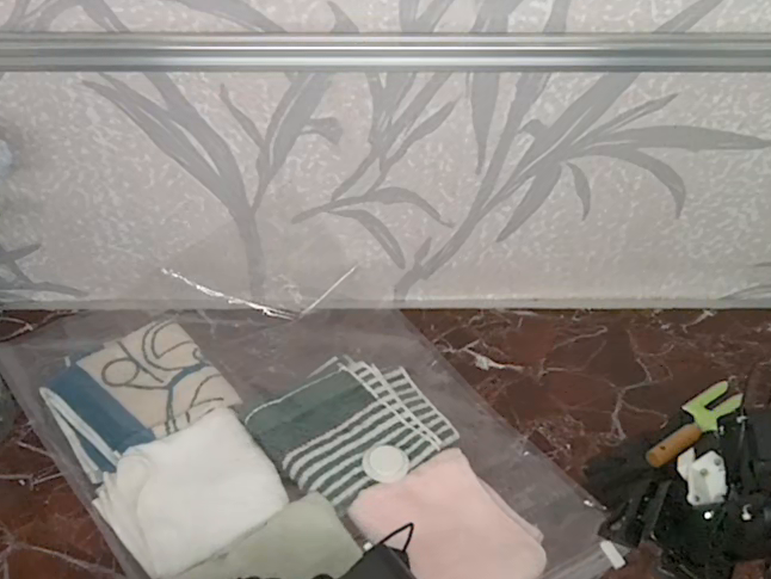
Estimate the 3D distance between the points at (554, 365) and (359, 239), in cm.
31.1
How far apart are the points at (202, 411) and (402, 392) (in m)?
0.254
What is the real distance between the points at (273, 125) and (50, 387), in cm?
42.8
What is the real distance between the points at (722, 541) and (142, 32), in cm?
78.8
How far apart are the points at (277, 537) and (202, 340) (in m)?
0.337
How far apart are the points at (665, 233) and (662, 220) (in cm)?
1.9
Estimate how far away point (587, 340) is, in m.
1.200
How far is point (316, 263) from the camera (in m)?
1.214
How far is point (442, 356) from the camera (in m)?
1.168
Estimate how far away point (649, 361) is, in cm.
117.5
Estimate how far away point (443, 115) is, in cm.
105.2
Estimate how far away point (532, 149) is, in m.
1.091
